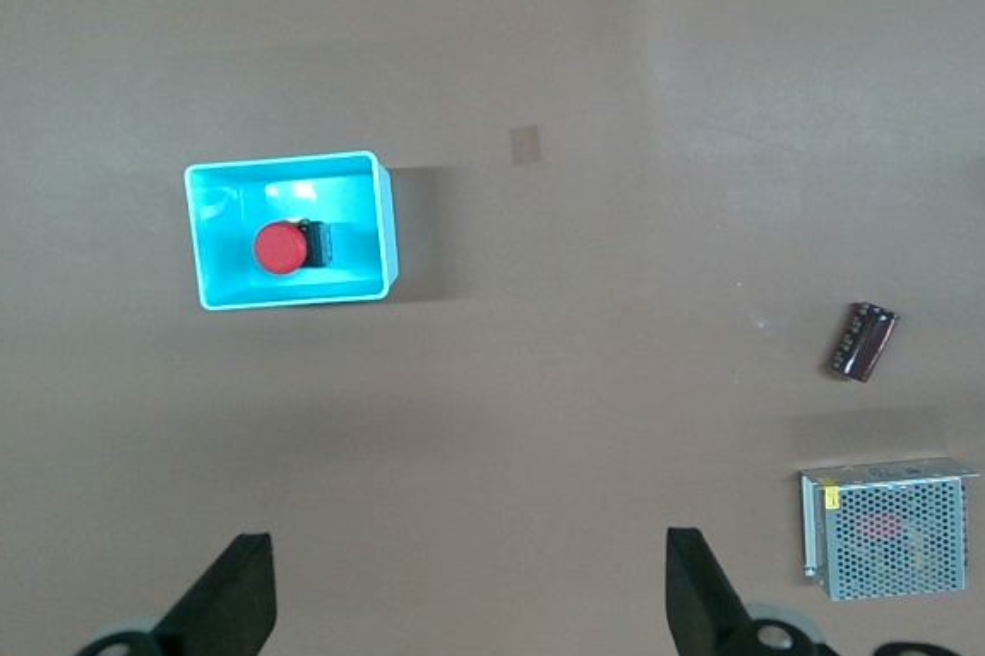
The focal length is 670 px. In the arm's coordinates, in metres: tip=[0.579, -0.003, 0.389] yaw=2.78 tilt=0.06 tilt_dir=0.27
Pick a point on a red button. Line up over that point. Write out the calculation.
Red button: pixel (280, 244)
Spot straight below the gripper: (526, 310)
Offset right in the image ≈ -0.175 m
Offset up in the image ≈ 0.063 m
Image right, in the arm's axes = (cos(yaw), sin(yaw)) = (cos(2.78), sin(2.78)) = (-0.935, 0.354)
Image up, in the arm's axes = (-sin(yaw), cos(yaw)) = (-0.354, -0.935)
Move = offset right * image right + offset up * image up = -0.175 * (-0.935, 0.354) + 0.063 * (-0.354, -0.935) = (0.141, -0.121) m
Target = tip + move = (0.579, -0.003) + (0.141, -0.121) = (0.720, -0.124) m
Length of the move = sqrt(0.141^2 + (-0.121)^2) = 0.186 m
Already lined up (within 0.02 m)? 0.186 >= 0.02, so no
